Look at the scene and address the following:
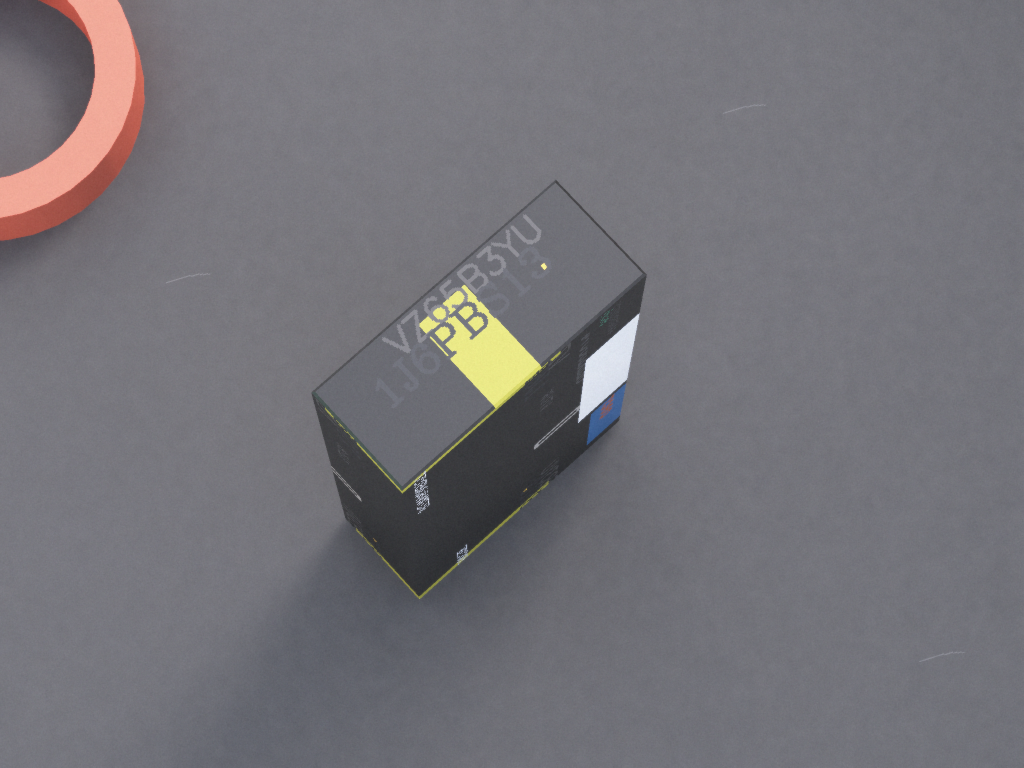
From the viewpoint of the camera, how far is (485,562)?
2.989ft

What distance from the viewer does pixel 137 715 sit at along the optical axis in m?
0.90

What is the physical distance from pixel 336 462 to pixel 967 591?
22.6 centimetres

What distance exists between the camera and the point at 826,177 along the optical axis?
3.096 feet

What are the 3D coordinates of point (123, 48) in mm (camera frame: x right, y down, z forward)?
(-130, -112, 928)

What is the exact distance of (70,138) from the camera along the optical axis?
0.92 metres

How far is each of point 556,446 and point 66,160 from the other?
0.634 ft

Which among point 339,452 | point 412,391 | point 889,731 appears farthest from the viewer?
point 889,731

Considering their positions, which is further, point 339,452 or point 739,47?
point 739,47

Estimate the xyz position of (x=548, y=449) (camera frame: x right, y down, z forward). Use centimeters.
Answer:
(1.1, 2.0, 86.2)

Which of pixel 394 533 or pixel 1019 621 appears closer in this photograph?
pixel 394 533

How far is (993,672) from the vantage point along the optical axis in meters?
0.90

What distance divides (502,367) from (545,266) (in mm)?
31

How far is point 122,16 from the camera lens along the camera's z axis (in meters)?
0.93

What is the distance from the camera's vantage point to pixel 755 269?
93.6 cm

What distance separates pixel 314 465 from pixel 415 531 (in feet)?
0.41

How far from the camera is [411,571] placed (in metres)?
0.86
